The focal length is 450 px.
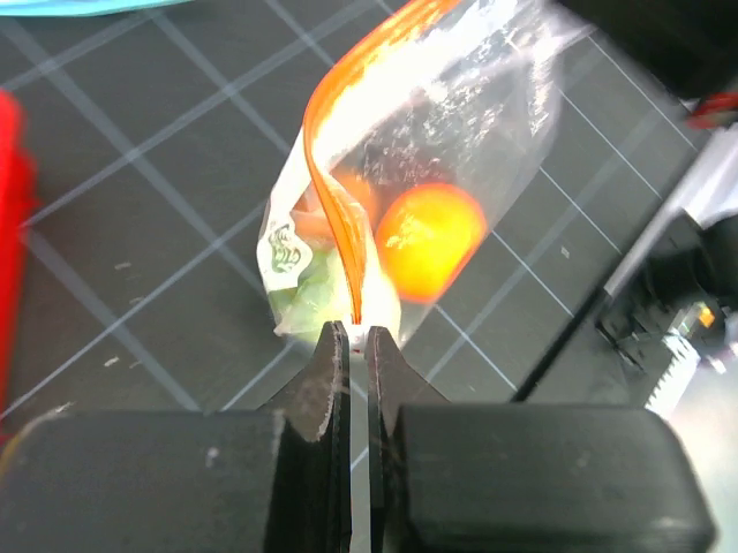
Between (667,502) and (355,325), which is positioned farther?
(355,325)

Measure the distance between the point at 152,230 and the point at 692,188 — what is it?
606 millimetres

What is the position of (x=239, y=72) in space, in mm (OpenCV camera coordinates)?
(-127, -201, 436)

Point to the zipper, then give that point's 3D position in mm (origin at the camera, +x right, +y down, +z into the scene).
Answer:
(340, 219), at (-10, -20, 151)

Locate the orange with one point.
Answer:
(429, 239)

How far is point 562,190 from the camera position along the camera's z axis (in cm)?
50.3

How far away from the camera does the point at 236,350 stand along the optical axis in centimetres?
37.4

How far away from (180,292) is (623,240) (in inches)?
18.38

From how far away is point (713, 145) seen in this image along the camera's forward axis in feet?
1.903

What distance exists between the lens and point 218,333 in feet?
1.226

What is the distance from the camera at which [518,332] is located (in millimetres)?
446

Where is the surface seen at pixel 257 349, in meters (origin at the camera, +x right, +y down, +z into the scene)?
(-0.094, 0.059, 0.379)

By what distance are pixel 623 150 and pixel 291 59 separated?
401 millimetres

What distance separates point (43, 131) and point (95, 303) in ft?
0.511

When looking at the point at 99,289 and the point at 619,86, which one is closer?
the point at 99,289

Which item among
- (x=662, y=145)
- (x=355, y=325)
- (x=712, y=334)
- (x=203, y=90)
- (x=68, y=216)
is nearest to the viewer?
(x=355, y=325)

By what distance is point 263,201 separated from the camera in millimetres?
411

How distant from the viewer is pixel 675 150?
0.566 meters

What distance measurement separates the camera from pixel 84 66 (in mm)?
399
